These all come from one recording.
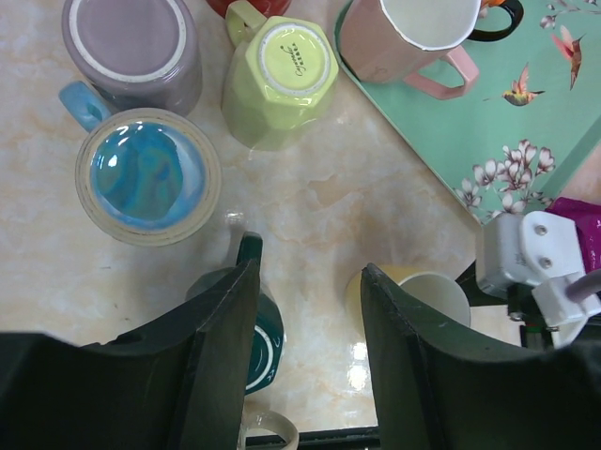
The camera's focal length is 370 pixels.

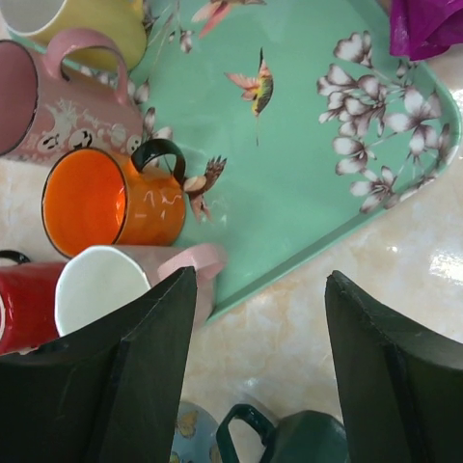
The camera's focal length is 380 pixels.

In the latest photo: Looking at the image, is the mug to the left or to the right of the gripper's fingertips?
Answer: Left.
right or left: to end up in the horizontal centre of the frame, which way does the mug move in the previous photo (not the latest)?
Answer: Right.
